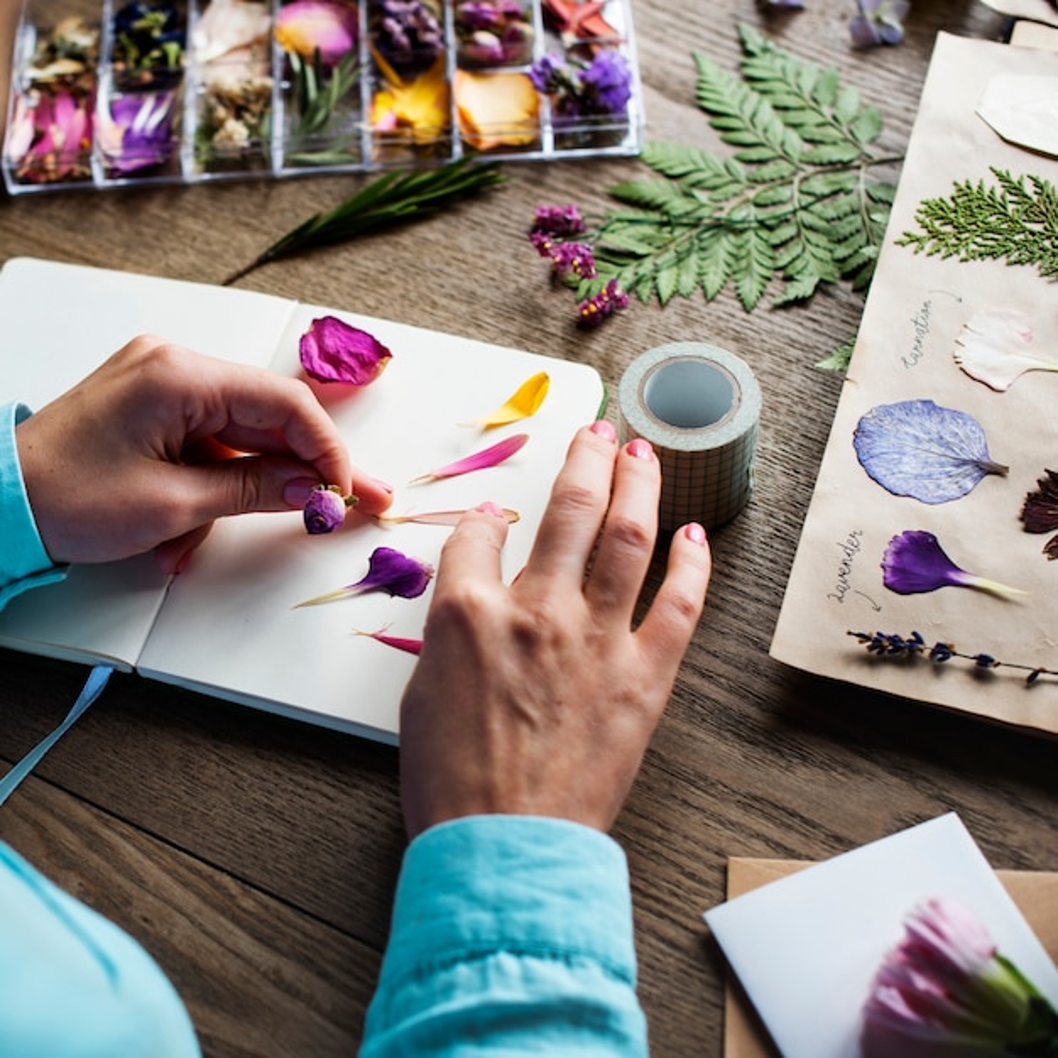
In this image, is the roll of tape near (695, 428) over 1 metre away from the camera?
nope

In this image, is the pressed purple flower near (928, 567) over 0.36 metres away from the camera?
yep

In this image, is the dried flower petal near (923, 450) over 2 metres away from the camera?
nope

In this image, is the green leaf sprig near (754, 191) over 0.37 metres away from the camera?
yep

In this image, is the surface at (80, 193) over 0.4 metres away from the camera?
yep

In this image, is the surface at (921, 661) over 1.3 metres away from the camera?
nope

